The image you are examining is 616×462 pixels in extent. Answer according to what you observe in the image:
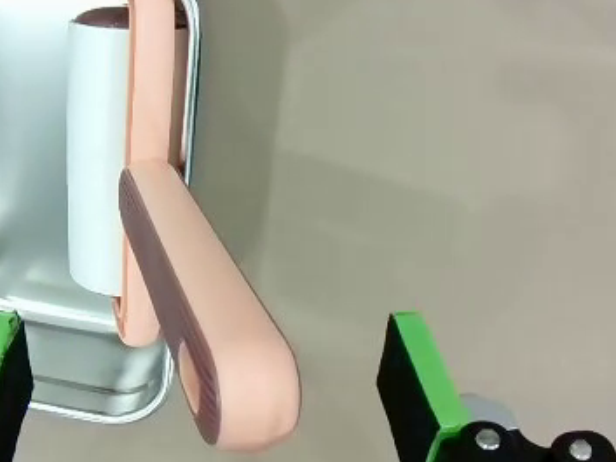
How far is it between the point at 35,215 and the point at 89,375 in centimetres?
7.6

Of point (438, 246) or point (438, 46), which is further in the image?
point (438, 246)

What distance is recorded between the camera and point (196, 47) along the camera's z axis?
0.182m

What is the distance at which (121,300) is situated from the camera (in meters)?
0.222

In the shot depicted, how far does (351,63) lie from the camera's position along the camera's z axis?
0.242 metres

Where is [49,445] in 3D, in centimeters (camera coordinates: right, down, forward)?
(-14.1, 12.4, 32.1)

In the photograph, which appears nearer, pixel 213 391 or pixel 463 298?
pixel 213 391

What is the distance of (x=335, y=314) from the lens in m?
0.288

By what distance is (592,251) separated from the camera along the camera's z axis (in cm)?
27.9

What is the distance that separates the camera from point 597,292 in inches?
11.36

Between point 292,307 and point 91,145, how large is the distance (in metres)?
0.123

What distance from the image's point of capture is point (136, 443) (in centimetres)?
32.0

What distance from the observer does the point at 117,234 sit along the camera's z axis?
217mm

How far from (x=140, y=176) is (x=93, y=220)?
0.050 meters

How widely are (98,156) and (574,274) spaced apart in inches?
8.61

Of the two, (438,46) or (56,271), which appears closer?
(438,46)

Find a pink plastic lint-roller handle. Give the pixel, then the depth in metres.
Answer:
[189,312], 0.124 metres

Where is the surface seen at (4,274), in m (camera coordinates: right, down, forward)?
(-0.142, 0.023, 0.275)
